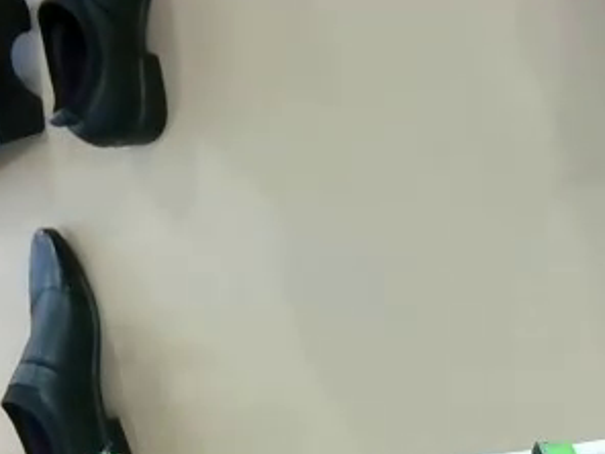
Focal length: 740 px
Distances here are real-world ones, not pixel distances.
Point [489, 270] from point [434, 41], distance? 15.9 cm
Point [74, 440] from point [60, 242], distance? 19.6 cm
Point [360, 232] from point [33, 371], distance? 33.1 cm
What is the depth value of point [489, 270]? 46.9 cm
